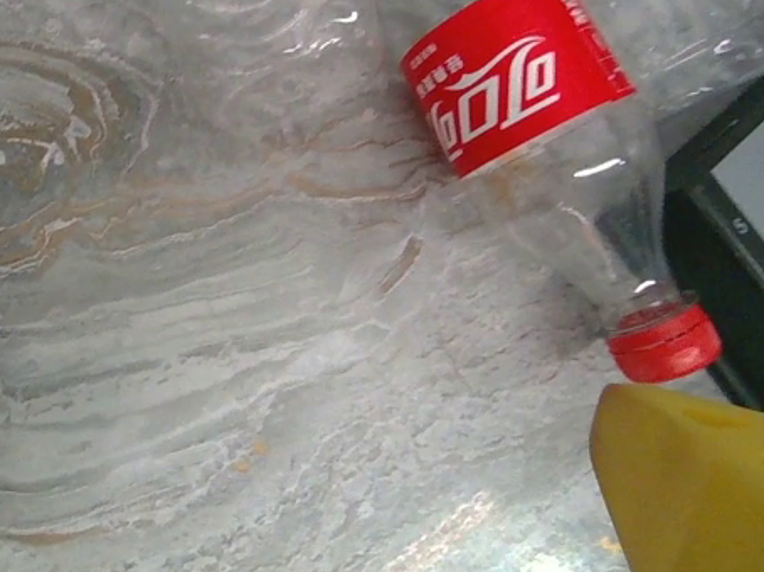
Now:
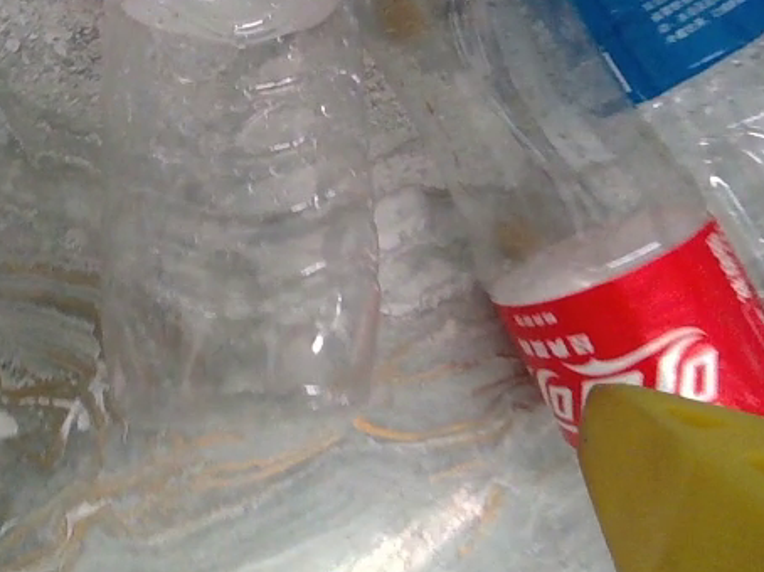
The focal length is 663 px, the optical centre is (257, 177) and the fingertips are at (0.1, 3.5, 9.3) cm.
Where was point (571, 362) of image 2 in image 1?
[449, 83]
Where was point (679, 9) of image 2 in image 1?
out of view
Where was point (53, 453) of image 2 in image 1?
[33, 180]
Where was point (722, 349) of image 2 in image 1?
[558, 51]
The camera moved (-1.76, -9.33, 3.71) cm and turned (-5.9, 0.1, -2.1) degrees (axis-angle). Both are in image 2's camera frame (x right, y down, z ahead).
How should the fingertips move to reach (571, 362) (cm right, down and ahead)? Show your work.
Match in image 1: (449, 83)
Lens distortion: small
With the camera's turn undone = (449, 83) rotated by (5.9, -0.1, 2.1) degrees = (456, 19)
Shift in y = 19 - 362 = -343 px
Pixels from centre = 19 - 177 = -158 px
Depth = (focal length * move down - pixels from centre * move ahead) / shift = (663 * (-9.33) - (-158) * 3.71) / (-343) = (-6185.79 - (-586.18)) / (-343) = -5599.61 / (-343) = 16.3 cm
Right of the camera = (x - centre x) * depth / focal length = (571 - 257) * 16.3 / 663 = 7.7 cm
Down from the camera = (y - centre y) * depth / focal length = (362 - 177) * 16.3 / 663 = 4.5 cm
Offset = (right, down, depth) - fingertips = (7.7, 4.5, 16.3) - (0.1, 3.5, 9.3) = (7.6, 1.0, 7.0) cm
Between the fingers? no
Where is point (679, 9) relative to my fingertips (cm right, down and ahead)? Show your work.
Match in image 1: out of view, so can't triangulate
Depth by eye: about 18.0 cm
Right of the camera = (x - centre x) * depth / focal length = (679 - 257) * 18.0 / 663 = 11.5 cm
Down from the camera = (y - centre y) * depth / focal length = (9 - 177) * 18.0 / 663 = -4.6 cm
Offset = (right, down, depth) - fingertips = (11.5, -4.6, 18.0) - (0.1, 3.5, 9.3) = (11.4, -8.1, 8.7) cm
Between the fingers? no
